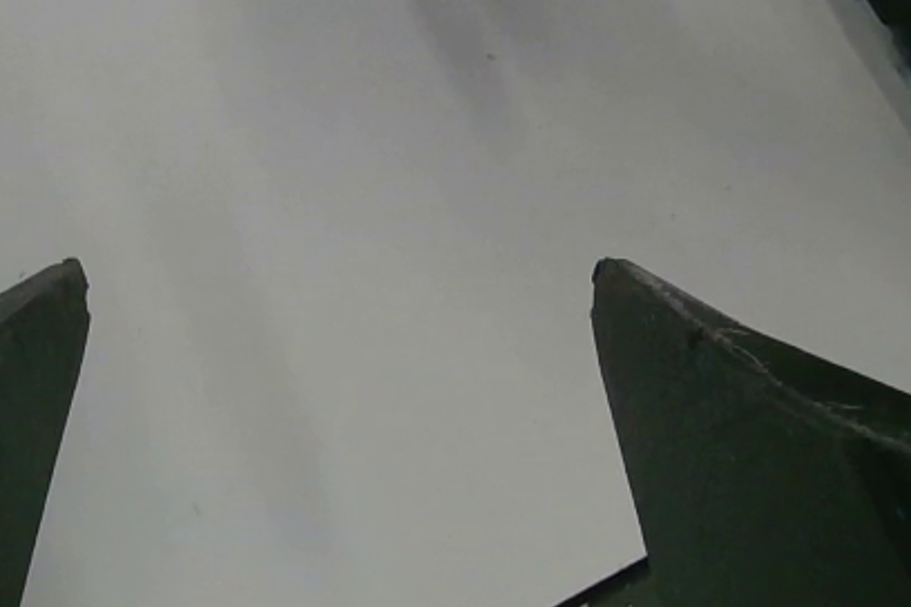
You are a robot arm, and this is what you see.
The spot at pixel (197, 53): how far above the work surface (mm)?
0 millimetres
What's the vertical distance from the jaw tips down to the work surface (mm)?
240 millimetres
